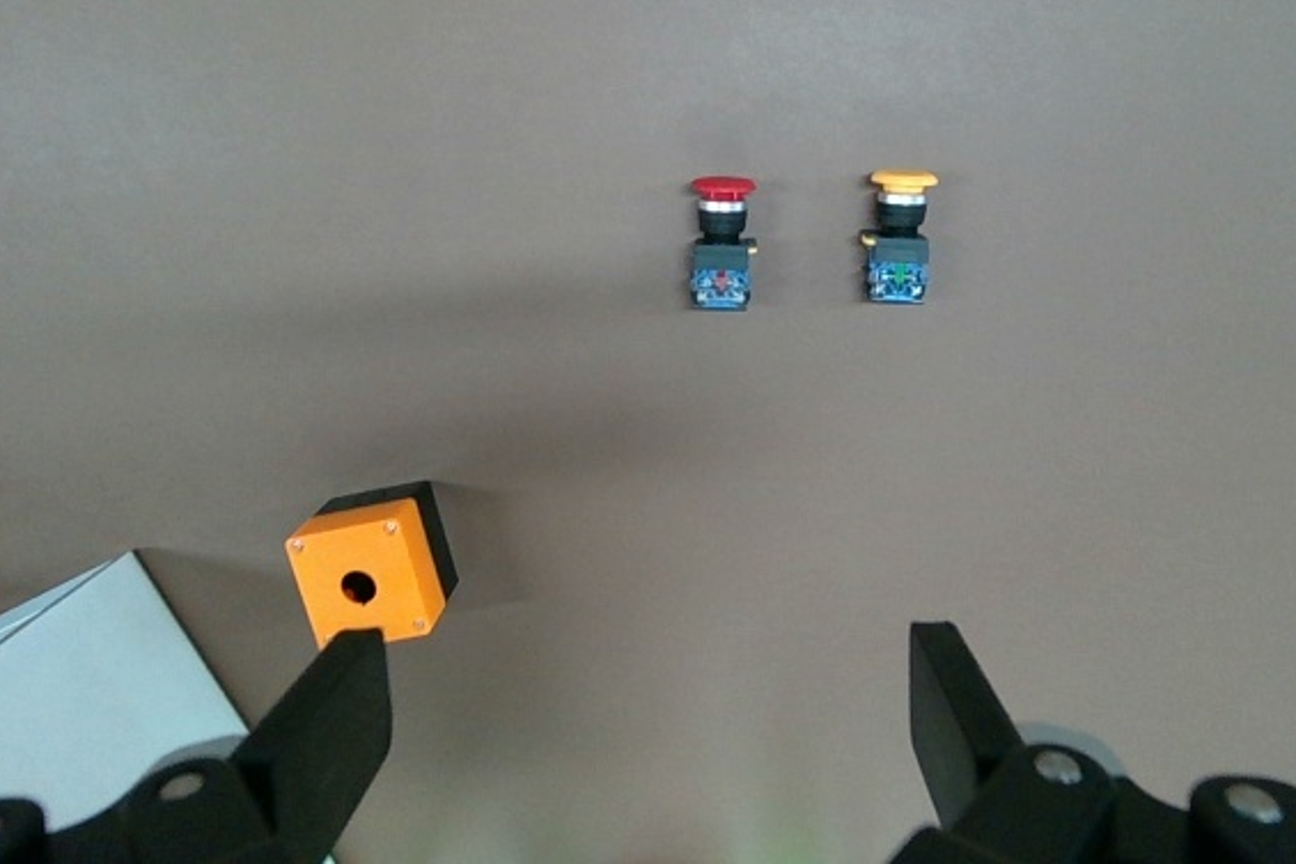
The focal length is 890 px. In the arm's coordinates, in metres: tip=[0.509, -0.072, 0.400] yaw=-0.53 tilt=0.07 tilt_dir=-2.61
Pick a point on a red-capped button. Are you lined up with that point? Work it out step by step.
Red-capped button: pixel (725, 189)
Where the gripper would land: (704, 306)
Gap right in the picture ≈ 0.012 m
Gap up in the picture ≈ 0.070 m
Picture right, in the arm's axes = (cos(yaw), sin(yaw)) = (cos(-0.53), sin(-0.53)) = (0.863, -0.506)
Picture up, in the arm's axes = (-sin(yaw), cos(yaw)) = (0.506, 0.863)
Move = gap right × picture right + gap up × picture up = 0.012 × (0.863, -0.506) + 0.070 × (0.506, 0.863) = (0.046, 0.054) m
New position = tip + move = (0.509, -0.072) + (0.046, 0.054) = (0.555, -0.018) m
Length of the move = √(0.046² + 0.054²) = 0.071 m
Lined up (within 0.02 m)? 0.071 ≥ 0.02, so no
